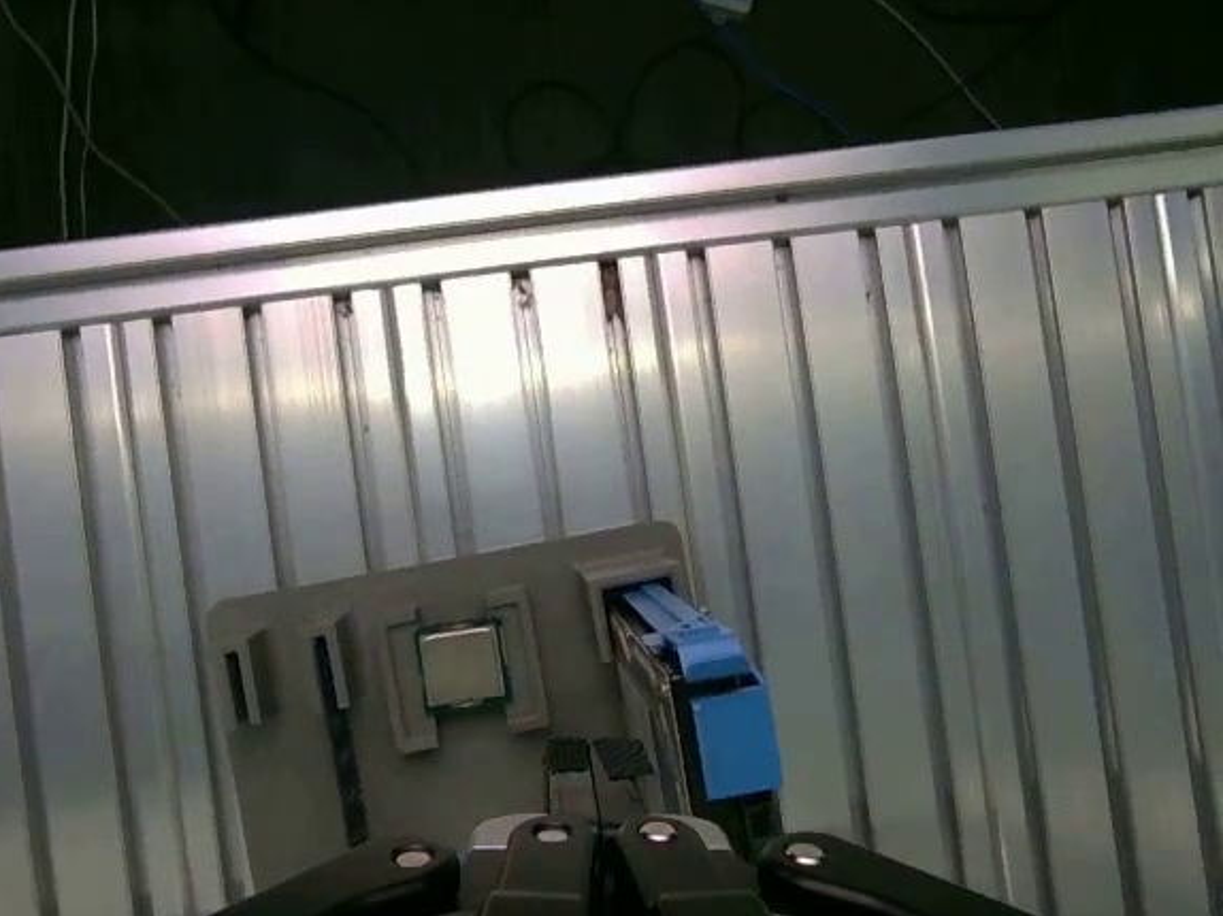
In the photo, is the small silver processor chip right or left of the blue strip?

left

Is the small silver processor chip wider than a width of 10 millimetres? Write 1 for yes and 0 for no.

1

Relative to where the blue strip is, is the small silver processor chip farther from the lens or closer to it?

farther

